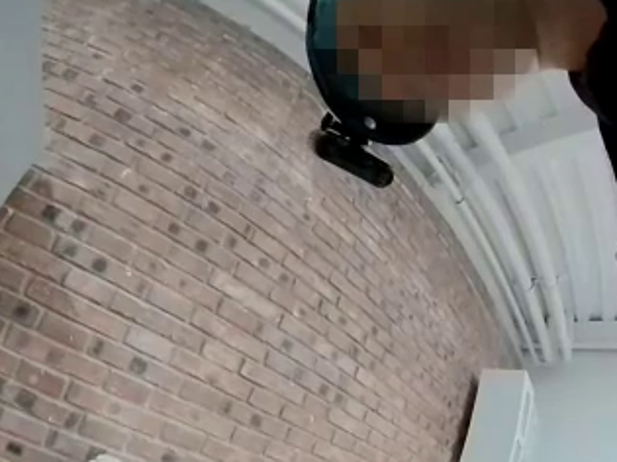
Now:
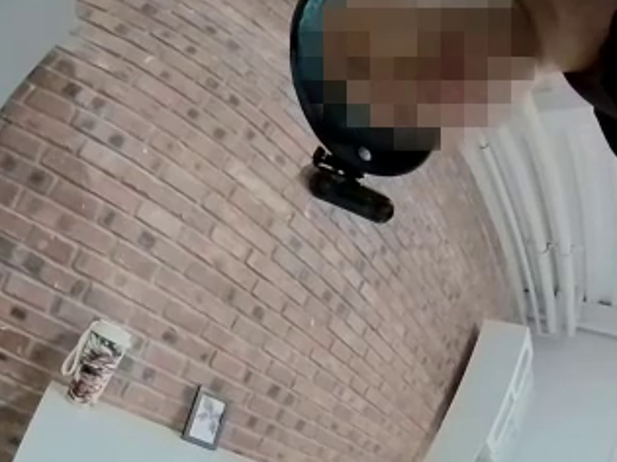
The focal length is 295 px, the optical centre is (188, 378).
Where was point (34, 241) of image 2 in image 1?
[24, 376]
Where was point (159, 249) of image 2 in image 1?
[151, 373]
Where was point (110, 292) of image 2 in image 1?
[105, 421]
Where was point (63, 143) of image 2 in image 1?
[46, 273]
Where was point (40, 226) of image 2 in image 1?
[29, 360]
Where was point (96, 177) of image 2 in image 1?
[82, 306]
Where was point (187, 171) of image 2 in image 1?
[172, 290]
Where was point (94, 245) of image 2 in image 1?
[86, 376]
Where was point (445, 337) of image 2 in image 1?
[445, 397]
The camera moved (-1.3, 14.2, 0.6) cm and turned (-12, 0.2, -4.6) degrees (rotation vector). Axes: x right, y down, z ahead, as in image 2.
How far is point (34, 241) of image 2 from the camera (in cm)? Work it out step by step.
Match in image 1: (24, 376)
Lens distortion: too large to triangulate
Depth ≈ 56.4 cm
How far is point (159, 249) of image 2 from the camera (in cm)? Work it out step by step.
Match in image 1: (151, 373)
Lens distortion: too large to triangulate
Depth ≈ 65.7 cm
